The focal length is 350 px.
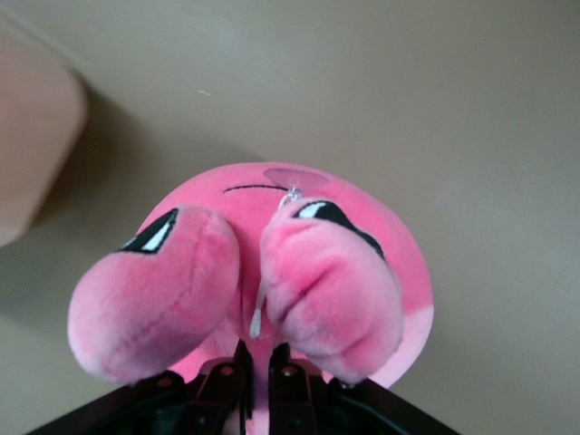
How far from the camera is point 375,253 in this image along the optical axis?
10.6 cm

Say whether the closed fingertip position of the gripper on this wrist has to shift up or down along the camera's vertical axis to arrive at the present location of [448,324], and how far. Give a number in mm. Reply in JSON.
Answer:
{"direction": "down", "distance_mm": 44}

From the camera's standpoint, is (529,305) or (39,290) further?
(39,290)

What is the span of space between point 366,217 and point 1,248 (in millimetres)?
383

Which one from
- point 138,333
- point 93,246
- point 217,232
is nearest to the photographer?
point 138,333

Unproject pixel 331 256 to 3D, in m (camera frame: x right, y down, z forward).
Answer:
(0.011, 0.011, 0.101)

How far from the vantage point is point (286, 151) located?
1.058ft

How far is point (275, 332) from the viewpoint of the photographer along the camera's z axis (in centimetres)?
12.3

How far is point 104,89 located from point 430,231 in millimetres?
330

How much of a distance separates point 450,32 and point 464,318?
0.862 ft

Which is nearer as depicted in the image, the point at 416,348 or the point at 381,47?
the point at 416,348

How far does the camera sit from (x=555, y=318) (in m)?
0.333

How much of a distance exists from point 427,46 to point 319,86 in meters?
0.099

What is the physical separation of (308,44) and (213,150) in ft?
0.417

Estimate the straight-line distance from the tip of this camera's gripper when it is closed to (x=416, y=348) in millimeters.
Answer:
72

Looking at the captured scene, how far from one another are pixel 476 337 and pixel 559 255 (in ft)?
0.358

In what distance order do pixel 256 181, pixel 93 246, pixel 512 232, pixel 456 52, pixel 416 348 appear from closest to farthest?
pixel 256 181 < pixel 416 348 < pixel 456 52 < pixel 512 232 < pixel 93 246

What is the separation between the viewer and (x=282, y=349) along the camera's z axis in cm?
13.3

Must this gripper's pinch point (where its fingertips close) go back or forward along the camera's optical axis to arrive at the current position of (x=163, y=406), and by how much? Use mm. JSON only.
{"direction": "back", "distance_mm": 60}

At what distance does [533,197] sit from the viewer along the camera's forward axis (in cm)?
31.8

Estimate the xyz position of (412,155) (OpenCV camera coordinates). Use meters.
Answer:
(0.109, -0.058, 0.317)

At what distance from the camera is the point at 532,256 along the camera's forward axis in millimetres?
326

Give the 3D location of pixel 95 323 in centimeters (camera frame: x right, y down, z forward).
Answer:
(-4.9, 2.6, 8.6)

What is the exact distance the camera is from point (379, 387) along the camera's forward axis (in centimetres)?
10.8

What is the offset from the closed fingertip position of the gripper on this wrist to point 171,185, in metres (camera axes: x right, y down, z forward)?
(-0.104, -0.092, 0.168)

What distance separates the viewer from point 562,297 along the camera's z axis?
0.330 m

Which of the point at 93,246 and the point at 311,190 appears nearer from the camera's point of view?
the point at 311,190
